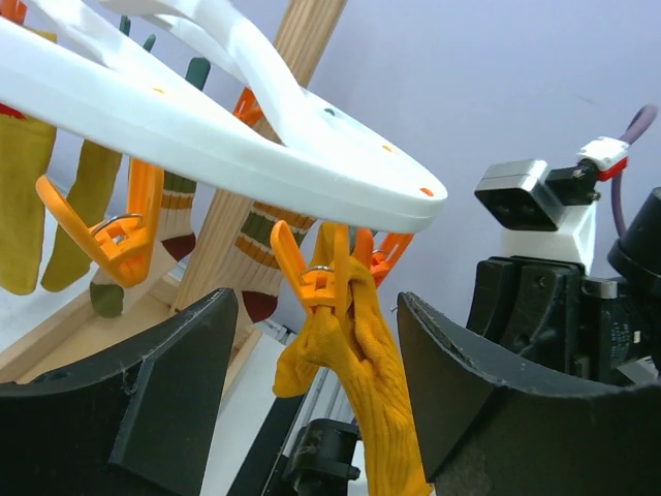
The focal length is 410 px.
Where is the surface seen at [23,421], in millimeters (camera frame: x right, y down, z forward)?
(-37, 20, 49)

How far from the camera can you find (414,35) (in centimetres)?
50.4

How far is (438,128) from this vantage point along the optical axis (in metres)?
0.55

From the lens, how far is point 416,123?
1.816 ft

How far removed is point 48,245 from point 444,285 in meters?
0.60

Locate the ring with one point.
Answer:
[208,135]

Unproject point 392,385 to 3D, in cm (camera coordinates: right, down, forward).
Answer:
(3.0, 6.2, 18.9)

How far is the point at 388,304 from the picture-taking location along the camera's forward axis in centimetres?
70.9

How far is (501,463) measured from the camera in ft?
0.20

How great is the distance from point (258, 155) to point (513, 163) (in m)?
0.18

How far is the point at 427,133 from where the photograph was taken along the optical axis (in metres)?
0.56

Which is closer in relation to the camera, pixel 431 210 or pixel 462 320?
pixel 431 210

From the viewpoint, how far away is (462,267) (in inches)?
25.07

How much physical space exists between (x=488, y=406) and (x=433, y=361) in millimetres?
34

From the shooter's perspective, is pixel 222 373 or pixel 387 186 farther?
pixel 387 186

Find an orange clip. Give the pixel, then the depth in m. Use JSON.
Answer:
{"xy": [308, 277], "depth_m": 0.172}

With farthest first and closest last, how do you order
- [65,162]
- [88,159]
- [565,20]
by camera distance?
[65,162], [565,20], [88,159]

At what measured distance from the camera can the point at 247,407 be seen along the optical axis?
1.960 ft

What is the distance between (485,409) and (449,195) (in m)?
0.56
